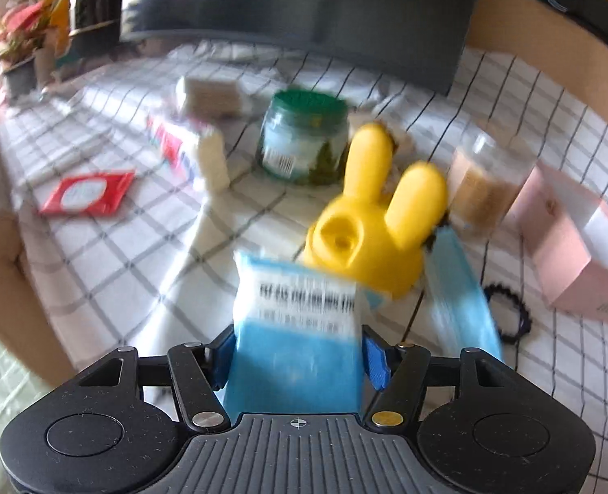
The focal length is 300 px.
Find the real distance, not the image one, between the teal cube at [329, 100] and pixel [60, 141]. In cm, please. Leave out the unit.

no teal cube in this image

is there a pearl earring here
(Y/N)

N

Give the pixel coordinates of the white tube.

[190, 151]

Locate the green-lidded jar and estimate the distance from the camera (cm).

[302, 138], 22.9 cm

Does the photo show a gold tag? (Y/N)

N

